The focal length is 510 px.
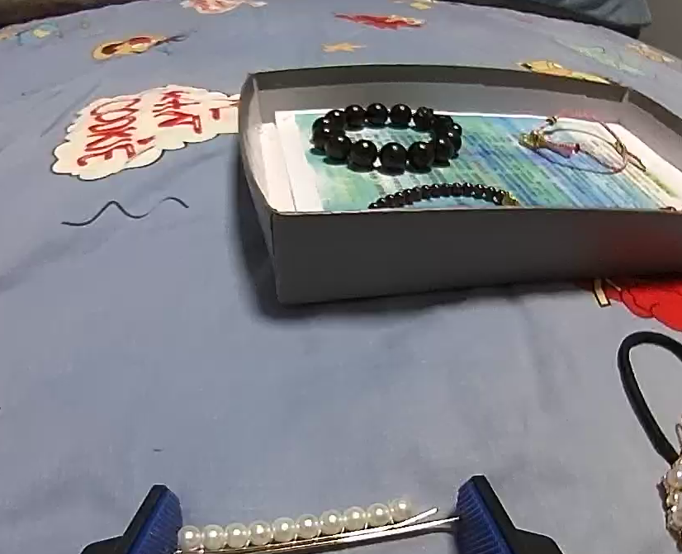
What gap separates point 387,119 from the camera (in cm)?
31.8

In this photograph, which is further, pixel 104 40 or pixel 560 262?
pixel 104 40

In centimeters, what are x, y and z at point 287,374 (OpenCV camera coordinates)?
(-1.6, 2.9, 14.9)

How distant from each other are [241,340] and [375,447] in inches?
2.27

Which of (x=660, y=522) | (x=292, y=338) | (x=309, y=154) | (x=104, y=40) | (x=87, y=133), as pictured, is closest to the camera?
(x=660, y=522)

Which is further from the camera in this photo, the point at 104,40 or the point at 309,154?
the point at 104,40

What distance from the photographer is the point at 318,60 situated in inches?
18.05

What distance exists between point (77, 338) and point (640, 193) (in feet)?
0.99

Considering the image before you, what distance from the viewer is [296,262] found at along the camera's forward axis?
0.541 feet

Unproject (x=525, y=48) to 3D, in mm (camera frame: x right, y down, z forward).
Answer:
(247, -317, 609)

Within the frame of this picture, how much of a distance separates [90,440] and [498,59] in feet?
1.83

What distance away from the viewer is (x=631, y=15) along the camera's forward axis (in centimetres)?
101.5

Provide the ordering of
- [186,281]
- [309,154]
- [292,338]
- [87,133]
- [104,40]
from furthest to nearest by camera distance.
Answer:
[104,40]
[87,133]
[309,154]
[186,281]
[292,338]

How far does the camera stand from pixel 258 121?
302mm

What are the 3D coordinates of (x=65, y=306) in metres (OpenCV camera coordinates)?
(-0.102, 0.008, 0.169)

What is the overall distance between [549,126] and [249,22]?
1.518 ft

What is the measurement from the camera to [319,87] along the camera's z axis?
314 mm

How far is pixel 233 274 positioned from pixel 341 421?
0.255ft

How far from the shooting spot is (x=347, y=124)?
1.011 feet

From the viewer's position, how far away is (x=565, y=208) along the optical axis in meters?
0.17

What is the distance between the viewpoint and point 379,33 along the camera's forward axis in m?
0.59

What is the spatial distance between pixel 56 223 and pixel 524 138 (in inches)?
10.79

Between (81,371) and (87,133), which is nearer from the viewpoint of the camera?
(81,371)
